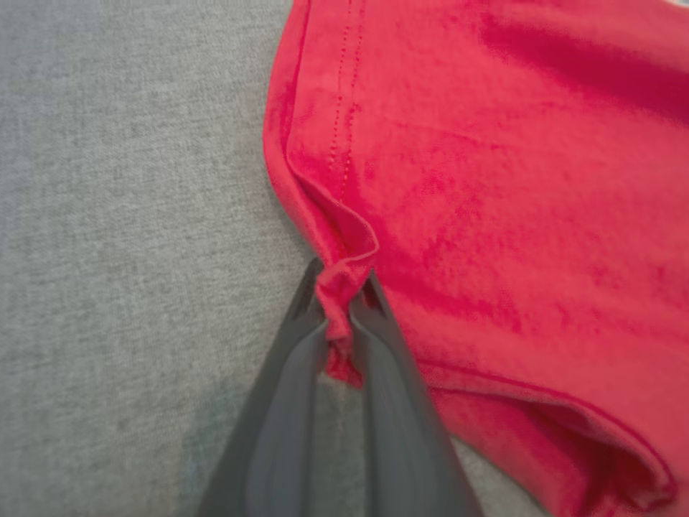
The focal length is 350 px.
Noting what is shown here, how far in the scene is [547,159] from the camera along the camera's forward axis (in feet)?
0.360

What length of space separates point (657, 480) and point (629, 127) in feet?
0.337

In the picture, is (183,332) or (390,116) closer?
(183,332)

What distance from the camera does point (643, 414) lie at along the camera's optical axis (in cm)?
8.3

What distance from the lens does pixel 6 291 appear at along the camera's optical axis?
0.084 meters

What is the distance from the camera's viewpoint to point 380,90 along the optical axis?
11.4 cm

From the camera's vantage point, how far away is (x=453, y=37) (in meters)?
0.125

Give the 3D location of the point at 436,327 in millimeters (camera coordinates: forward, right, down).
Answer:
(89, 23, 17)

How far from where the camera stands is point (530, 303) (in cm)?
9.3

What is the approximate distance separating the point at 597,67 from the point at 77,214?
171mm

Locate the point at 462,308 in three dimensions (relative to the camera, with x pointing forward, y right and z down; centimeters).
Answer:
(9.2, 3.0, 1.3)

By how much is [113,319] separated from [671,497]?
5.38 inches

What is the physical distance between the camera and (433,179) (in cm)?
10.4

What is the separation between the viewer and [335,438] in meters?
0.083

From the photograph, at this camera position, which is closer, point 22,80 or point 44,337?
point 44,337

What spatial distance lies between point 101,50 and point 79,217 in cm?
7.0

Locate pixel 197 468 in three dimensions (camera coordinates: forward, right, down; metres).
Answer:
(0.077, -0.033, 0.047)

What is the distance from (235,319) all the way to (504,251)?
0.074 metres

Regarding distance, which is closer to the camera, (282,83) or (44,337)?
(44,337)

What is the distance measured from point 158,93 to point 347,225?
0.081 metres

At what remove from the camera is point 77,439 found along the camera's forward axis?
0.075m
